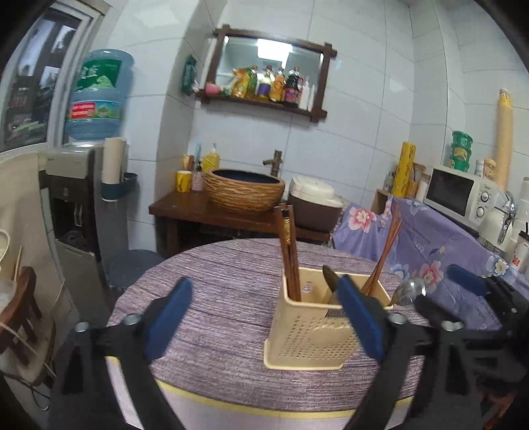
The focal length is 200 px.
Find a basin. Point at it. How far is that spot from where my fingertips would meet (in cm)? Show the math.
Where the fingertips would meet: pixel (265, 275), depth ≈ 13.1 cm
Basin: pixel (243, 192), depth ≈ 80.0 cm
Ahead = object depth - fingertip depth = 80.0 - 13.1 = 66.9 cm
Right of the fingertips ≈ -8.7 cm
Down from the fingertips ≈ -15.5 cm
Distance = √(ahead² + right² + down²) = √(66.9² + (-8.7)² + (-15.5)²) = 69.2 cm
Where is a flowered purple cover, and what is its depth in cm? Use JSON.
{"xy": [428, 244], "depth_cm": 72.8}
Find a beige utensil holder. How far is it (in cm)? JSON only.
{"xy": [311, 335], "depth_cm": 21.3}
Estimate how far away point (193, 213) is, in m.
0.786
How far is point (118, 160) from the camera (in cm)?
56.3
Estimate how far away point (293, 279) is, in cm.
23.9
